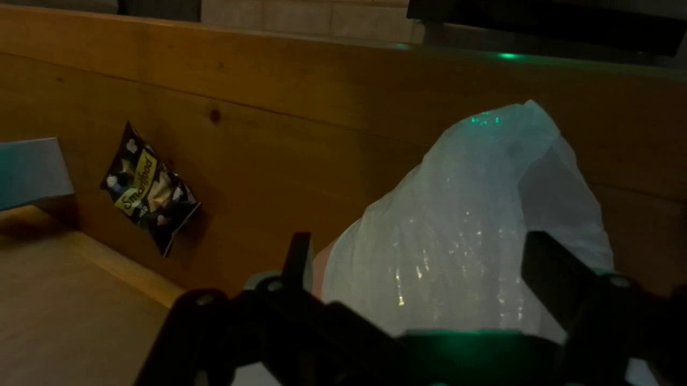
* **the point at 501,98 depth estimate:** 328 millimeters
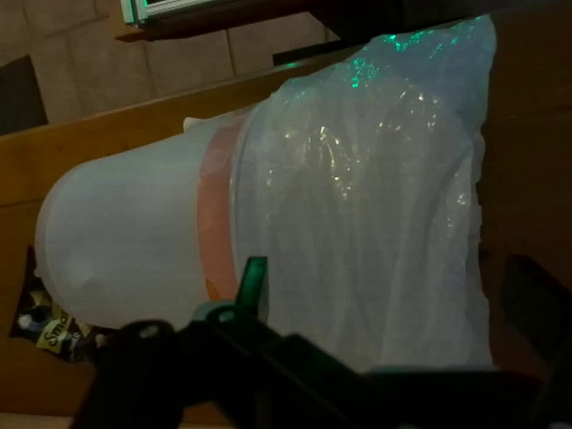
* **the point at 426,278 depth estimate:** 210 millimeters
